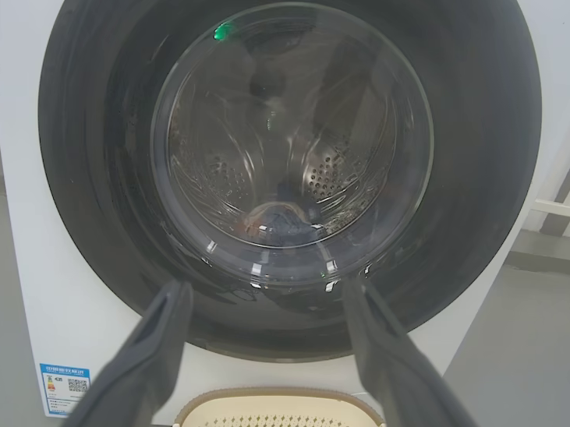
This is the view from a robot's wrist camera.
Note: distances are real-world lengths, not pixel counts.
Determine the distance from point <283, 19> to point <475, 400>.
~76.0 centimeters.

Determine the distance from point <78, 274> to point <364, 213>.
~33.4 centimeters.

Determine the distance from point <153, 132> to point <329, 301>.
~26.1 centimeters.

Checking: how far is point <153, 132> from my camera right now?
~37.5 centimeters.

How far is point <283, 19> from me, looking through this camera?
~33.3 centimeters.

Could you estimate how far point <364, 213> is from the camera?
~44.2 centimeters.

